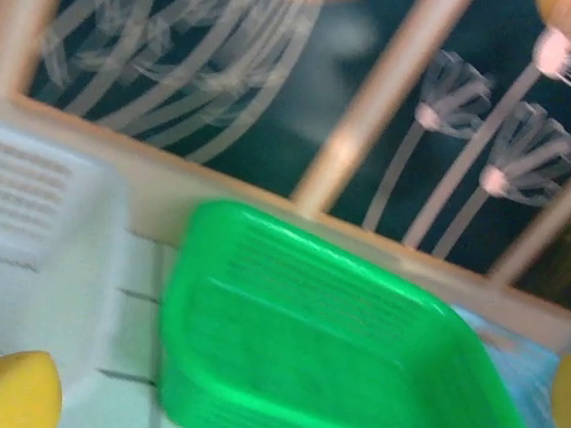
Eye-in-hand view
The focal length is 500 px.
Query: Is pixel (172, 46) more distant from the camera than 0.73 metres? Yes or no?
Result: No.
Query: I want to know how far pixel (387, 111) is from the green basket at (325, 357).
Result: 0.29 metres.
Query: Tell me the distance from the viewpoint to the green basket at (325, 357).
Result: 0.57 metres.
Query: Can you tell how far pixel (387, 111) is from the camera?
Result: 0.56 metres.
Query: Can you estimate how far pixel (172, 46) is from pixel (494, 235)?
Result: 0.50 metres.
Query: Where along the depth axis is pixel (494, 235), counting from the camera?
Result: 0.70 metres.
Query: Which would the camera see as farther away: pixel (340, 20) or pixel (99, 332)?
Result: Pixel (340, 20).
Query: How far is pixel (133, 328) from me, looking through this camera?
Result: 0.47 metres.
